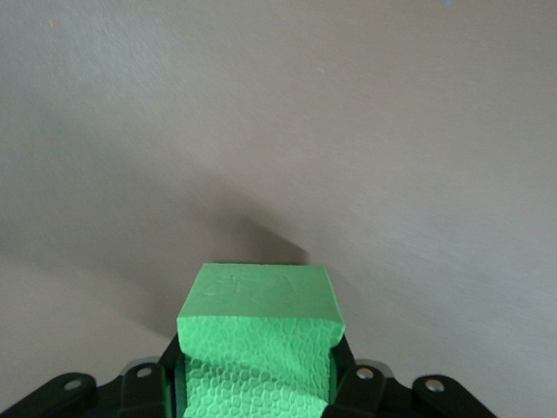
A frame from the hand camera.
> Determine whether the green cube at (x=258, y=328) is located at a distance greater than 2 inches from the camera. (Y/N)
Y
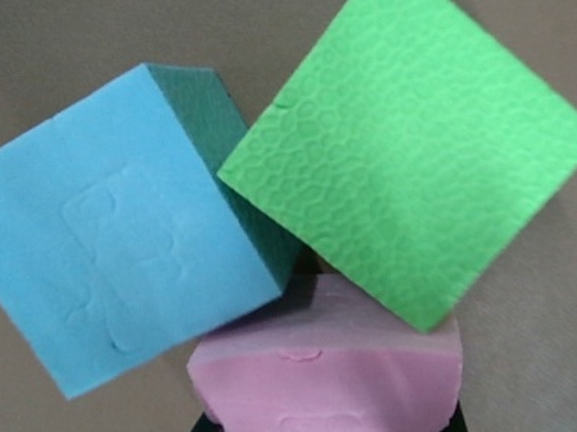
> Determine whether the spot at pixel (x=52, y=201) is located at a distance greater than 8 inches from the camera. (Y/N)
N
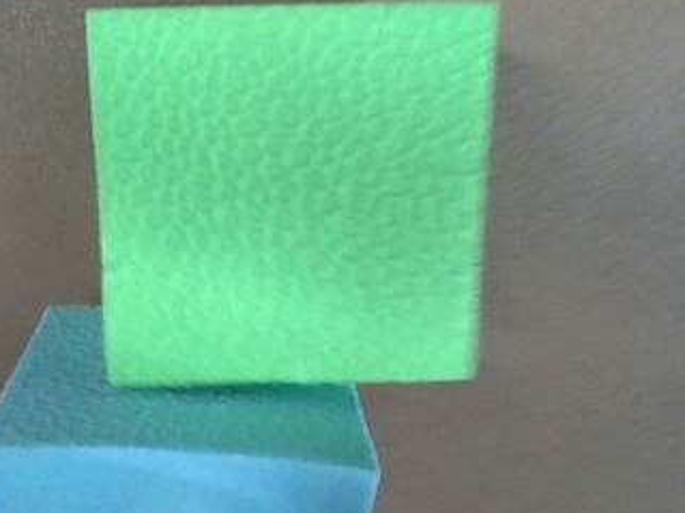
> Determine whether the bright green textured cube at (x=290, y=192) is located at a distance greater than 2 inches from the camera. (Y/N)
Y
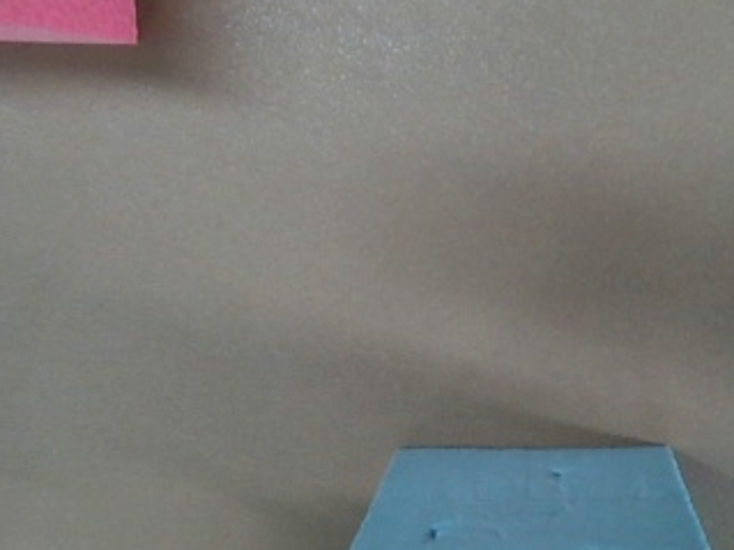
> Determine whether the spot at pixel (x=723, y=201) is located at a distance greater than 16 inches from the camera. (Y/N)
N
